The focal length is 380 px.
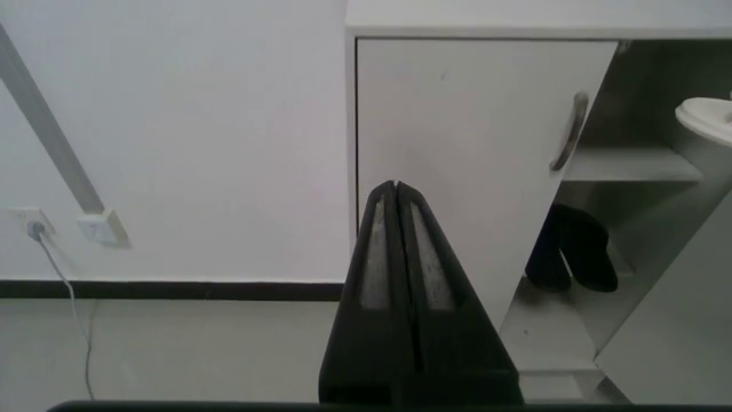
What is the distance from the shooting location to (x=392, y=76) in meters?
0.336

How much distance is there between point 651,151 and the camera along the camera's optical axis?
544 millimetres

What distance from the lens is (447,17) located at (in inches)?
12.48

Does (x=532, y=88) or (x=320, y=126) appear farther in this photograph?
(x=320, y=126)

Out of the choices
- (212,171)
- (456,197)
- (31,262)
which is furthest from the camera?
(31,262)

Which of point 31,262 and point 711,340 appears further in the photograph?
point 31,262

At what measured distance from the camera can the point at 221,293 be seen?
3.075ft

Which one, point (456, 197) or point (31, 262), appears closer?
point (456, 197)

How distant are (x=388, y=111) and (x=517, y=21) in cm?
13.4

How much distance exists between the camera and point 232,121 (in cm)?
65.7

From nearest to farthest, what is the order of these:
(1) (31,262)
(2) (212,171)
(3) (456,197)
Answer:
(3) (456,197) → (2) (212,171) → (1) (31,262)

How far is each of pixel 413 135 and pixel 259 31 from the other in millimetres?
342

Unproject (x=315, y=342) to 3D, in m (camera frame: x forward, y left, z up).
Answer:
(0.887, 0.117, -0.313)

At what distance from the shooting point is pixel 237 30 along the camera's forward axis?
56.3 centimetres

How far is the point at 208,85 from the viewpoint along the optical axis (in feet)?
2.020

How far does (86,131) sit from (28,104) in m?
0.085

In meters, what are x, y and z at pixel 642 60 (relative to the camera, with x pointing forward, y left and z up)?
(0.596, -0.445, 0.241)

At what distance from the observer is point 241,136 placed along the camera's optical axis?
67.4 cm

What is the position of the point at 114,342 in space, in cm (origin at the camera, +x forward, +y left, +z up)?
(89.1, 59.8, -31.7)

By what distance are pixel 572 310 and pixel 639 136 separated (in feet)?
1.315

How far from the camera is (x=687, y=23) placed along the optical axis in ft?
1.050

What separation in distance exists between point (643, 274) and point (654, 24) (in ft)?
1.446

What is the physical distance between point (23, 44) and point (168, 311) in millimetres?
631
